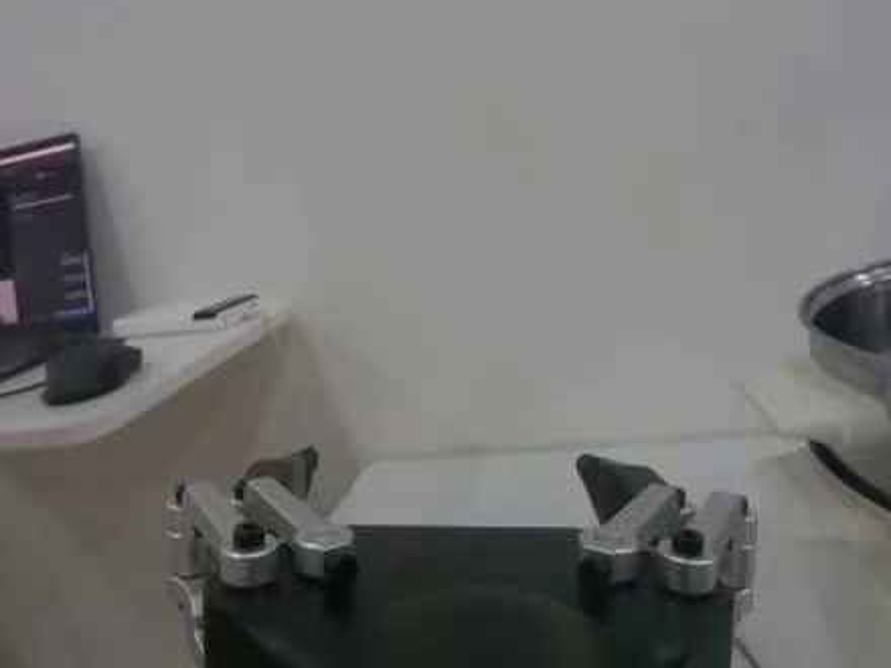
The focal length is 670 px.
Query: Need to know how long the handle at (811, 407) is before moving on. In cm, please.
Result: 6.6
